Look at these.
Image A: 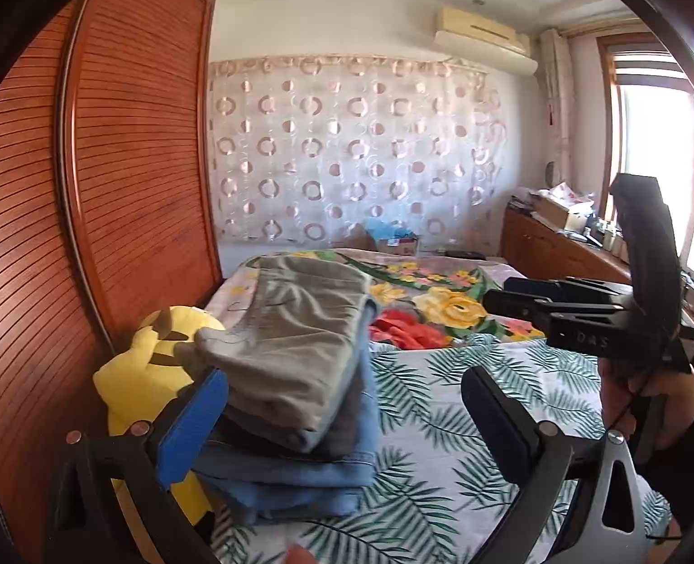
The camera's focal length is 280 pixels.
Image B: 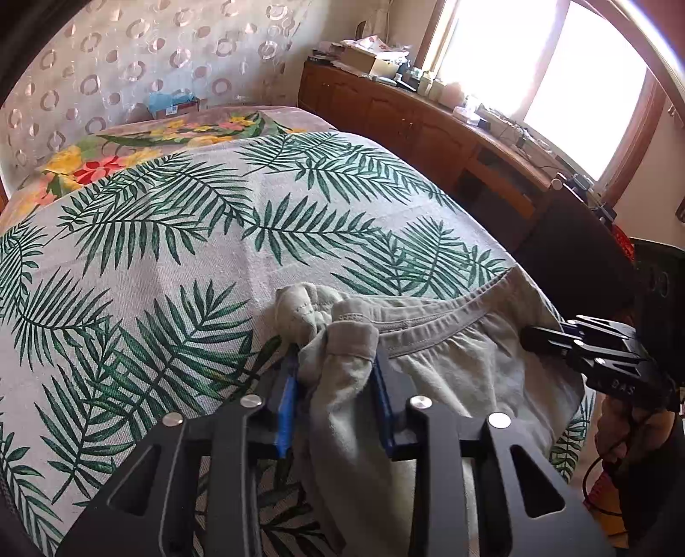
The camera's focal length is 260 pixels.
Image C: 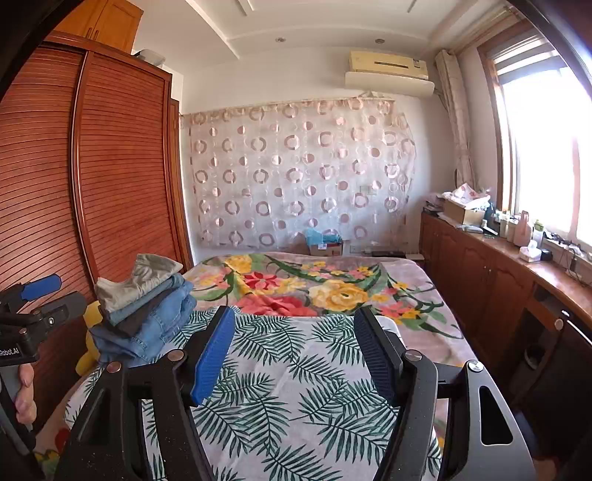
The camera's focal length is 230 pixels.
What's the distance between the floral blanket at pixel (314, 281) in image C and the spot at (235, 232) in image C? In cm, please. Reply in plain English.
Approximately 124.7 cm.
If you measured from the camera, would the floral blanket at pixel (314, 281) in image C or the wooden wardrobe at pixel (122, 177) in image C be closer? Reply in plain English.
Pretty sure it's the wooden wardrobe.
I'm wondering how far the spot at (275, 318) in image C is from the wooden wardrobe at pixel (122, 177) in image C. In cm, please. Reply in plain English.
Looks like 94.1 cm.
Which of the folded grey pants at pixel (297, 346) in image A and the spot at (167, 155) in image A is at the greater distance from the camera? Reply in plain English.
The spot at (167, 155) in image A is the farther one.
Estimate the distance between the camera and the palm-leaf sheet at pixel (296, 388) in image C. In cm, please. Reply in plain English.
Roughly 32.9 cm.
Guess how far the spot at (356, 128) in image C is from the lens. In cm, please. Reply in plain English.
Depth: 179.5 cm.
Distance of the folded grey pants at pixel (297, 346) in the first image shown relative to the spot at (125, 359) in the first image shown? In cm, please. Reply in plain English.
I get 37.4 cm.
